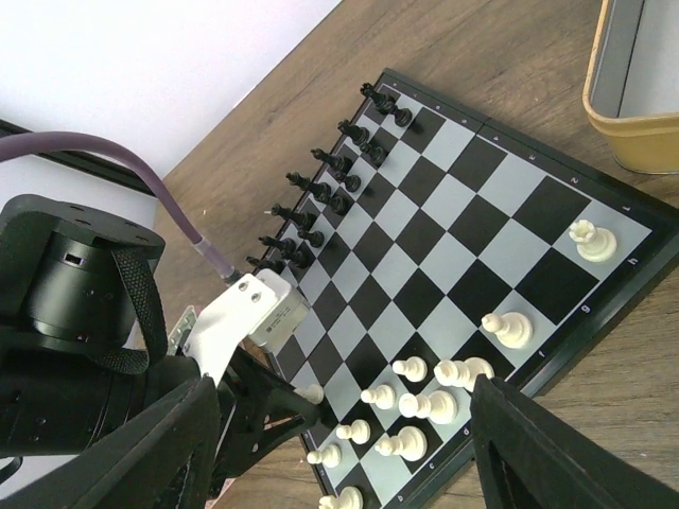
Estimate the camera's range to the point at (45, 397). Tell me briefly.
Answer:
Roughly 7.5 inches.
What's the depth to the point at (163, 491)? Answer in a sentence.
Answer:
Its depth is about 3.1 inches.
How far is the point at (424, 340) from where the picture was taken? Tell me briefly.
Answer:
About 10.7 inches.
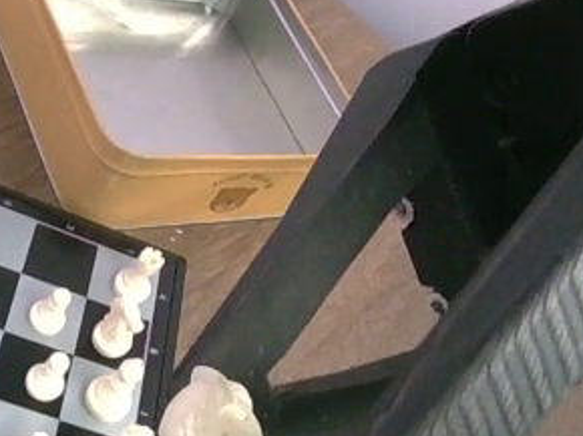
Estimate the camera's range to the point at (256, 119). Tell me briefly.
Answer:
Roughly 20.7 inches.
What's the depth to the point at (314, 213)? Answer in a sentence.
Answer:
Its depth is about 4.7 inches.
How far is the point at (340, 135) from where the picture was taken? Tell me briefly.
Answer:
About 5.3 inches.
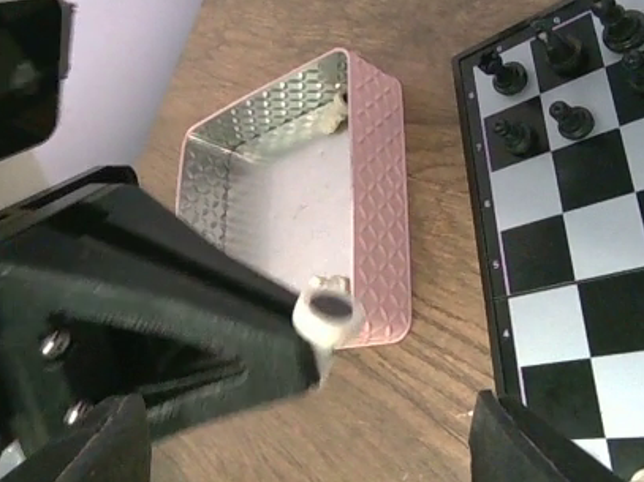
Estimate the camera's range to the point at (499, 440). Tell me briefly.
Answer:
Roughly 3.4 inches.
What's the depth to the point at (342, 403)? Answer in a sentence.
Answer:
Its depth is about 14.6 inches.
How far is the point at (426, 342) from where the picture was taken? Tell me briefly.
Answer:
About 13.4 inches.
